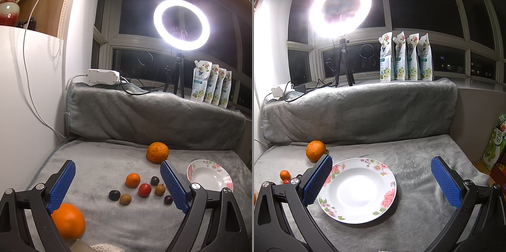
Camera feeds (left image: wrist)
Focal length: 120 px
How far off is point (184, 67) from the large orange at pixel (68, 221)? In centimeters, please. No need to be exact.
Estimated: 134 centimetres.
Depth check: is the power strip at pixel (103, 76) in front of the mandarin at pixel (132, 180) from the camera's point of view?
no
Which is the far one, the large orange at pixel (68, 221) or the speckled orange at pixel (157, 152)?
Looks like the speckled orange.
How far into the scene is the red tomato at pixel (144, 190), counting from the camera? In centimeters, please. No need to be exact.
Somewhere near 25 centimetres.
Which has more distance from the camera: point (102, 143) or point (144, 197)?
Probably point (102, 143).
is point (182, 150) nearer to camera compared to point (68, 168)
no
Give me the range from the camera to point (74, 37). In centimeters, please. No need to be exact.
Depth: 37 centimetres.
